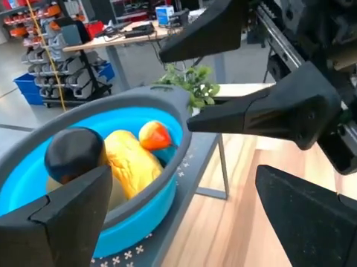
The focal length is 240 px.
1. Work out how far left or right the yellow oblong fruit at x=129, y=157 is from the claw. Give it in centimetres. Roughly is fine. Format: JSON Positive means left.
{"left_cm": 5}
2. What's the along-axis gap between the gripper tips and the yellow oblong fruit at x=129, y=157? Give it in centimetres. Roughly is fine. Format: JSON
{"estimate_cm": 12}
